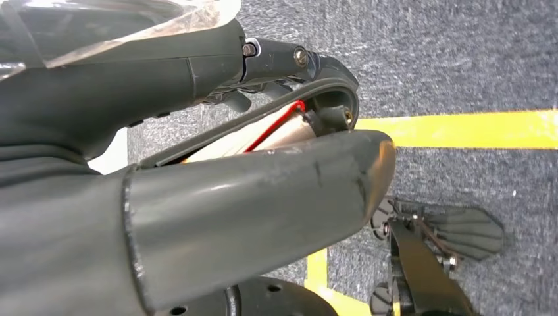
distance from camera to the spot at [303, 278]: 0.920 metres.
